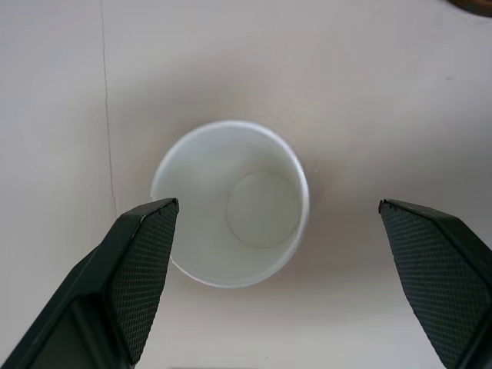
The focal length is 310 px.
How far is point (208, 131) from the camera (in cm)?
14.9
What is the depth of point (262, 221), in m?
0.202
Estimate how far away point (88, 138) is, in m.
0.266
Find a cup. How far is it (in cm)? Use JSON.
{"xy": [234, 176], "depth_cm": 20.2}
